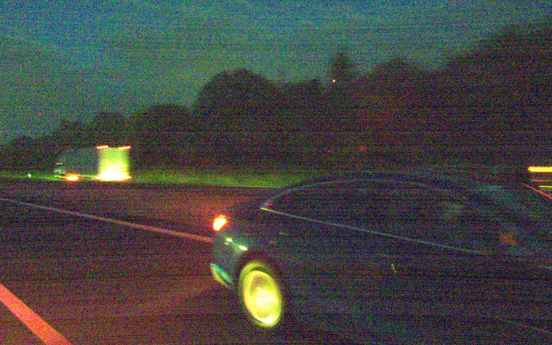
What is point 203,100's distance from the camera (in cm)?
6328

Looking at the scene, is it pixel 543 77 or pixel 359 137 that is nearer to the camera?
pixel 543 77

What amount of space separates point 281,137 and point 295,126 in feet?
8.82

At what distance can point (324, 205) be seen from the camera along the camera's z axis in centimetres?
451

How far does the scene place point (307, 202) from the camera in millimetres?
4497

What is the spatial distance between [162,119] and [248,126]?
20.2m

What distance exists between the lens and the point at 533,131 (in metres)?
25.1

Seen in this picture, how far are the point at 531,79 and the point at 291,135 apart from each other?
21.9 metres

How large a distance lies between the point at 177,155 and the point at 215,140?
31.4 ft

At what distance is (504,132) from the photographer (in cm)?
2710

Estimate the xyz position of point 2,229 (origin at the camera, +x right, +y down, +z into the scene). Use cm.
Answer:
(-692, 141, 1010)

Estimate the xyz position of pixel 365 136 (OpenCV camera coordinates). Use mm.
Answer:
(7927, -3109, 33204)

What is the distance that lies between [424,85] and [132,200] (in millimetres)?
29994

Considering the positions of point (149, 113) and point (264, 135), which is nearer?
point (264, 135)

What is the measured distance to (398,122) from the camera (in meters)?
30.6

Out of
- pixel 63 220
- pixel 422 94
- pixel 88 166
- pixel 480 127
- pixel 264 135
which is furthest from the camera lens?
pixel 88 166

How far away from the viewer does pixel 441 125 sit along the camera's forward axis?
2868 cm

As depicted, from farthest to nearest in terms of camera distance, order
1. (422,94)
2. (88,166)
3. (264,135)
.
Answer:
1. (88,166)
2. (264,135)
3. (422,94)

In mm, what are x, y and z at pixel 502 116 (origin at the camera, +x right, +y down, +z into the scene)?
(17093, -4092, 27693)

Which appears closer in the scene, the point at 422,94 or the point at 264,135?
the point at 422,94

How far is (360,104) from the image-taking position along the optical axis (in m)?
33.3

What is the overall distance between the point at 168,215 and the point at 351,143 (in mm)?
24258

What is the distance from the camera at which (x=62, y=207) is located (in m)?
16.2
